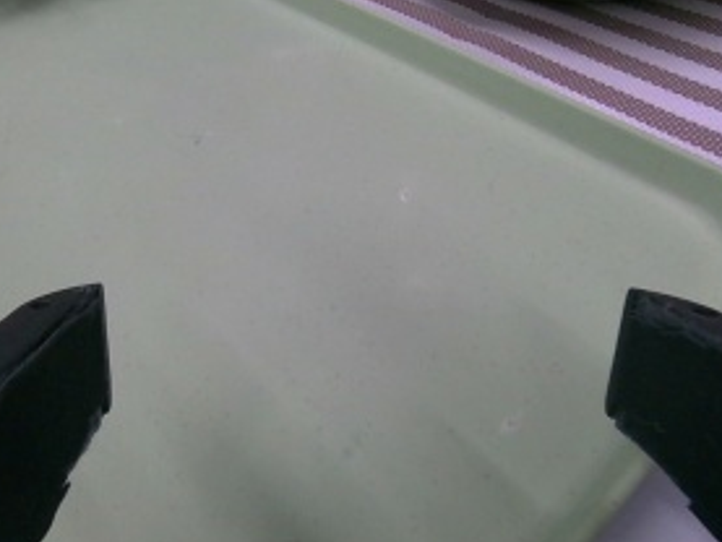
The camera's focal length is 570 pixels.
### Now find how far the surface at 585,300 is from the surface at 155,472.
11.4 centimetres

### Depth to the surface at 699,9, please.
24.7 centimetres

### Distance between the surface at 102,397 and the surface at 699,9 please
27.5 centimetres

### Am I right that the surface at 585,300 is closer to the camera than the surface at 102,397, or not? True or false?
false

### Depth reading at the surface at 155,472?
12.5 centimetres

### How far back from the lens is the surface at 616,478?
11.9 centimetres

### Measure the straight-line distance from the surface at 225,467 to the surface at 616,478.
8.2 centimetres

